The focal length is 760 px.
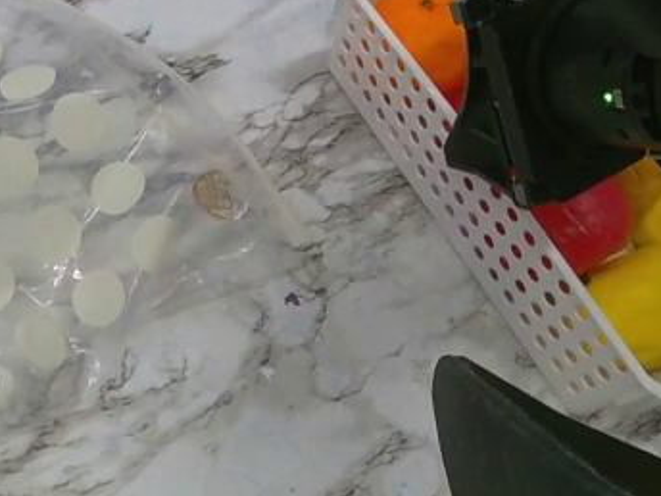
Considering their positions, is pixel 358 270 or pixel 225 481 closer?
pixel 225 481

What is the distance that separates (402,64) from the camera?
430 mm

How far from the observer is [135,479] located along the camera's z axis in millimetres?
368

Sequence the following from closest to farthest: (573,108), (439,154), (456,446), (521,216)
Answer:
(456,446) < (573,108) < (521,216) < (439,154)

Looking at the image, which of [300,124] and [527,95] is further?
[300,124]

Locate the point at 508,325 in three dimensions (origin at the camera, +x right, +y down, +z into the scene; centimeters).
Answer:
(10.2, 4.6, 45.0)

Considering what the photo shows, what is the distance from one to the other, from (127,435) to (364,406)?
127 mm

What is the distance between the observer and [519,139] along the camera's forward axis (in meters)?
0.31

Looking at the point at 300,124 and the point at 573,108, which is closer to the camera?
the point at 573,108

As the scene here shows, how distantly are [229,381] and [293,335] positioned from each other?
0.146 feet

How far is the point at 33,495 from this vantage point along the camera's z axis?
0.35m

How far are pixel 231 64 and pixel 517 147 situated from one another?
0.24 m

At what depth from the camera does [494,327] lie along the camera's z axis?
447mm

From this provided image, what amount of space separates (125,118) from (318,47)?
14.0 centimetres

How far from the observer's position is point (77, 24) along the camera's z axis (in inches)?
18.96

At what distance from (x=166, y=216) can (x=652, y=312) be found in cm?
26.7

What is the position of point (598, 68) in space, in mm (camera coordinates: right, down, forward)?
(90, -61, 270)

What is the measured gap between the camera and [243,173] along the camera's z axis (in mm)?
458

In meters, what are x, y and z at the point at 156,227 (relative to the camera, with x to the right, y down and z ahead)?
(-0.098, -0.011, 0.415)

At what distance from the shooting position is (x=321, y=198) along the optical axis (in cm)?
46.2

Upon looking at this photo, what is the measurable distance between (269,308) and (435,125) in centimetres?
13.5

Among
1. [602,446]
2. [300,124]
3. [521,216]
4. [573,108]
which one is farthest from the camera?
[300,124]

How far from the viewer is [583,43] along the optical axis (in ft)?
0.91
